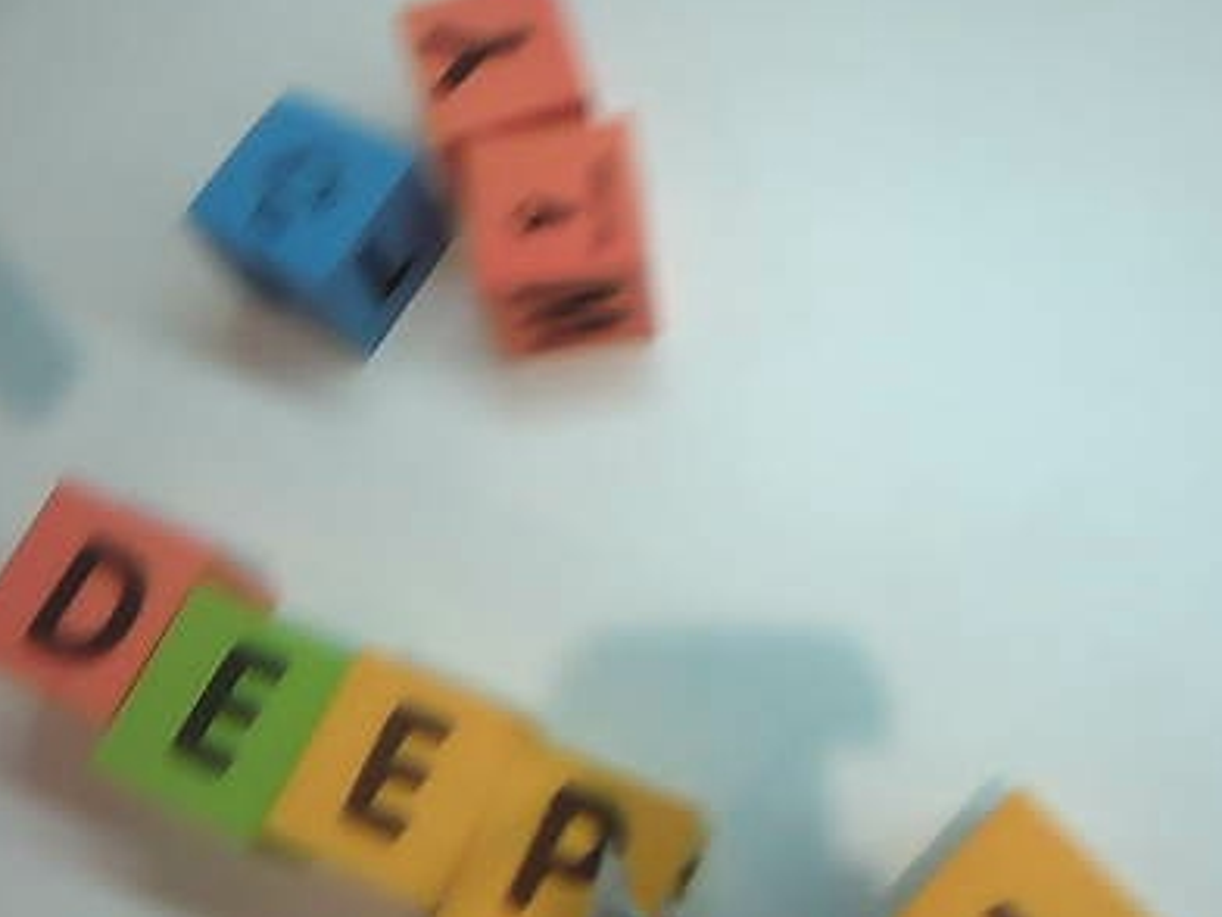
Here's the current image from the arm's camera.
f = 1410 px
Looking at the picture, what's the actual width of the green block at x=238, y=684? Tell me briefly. The estimated width of the green block at x=238, y=684 is 4.8 centimeters.
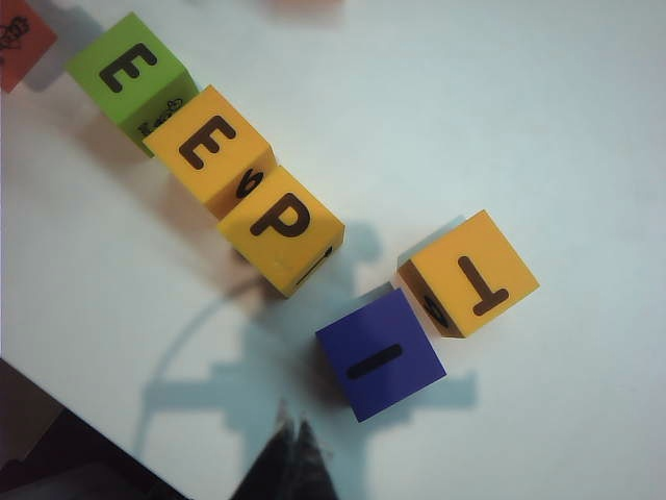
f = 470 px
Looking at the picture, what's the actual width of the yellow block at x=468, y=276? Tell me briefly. The estimated width of the yellow block at x=468, y=276 is 5.9 centimeters.
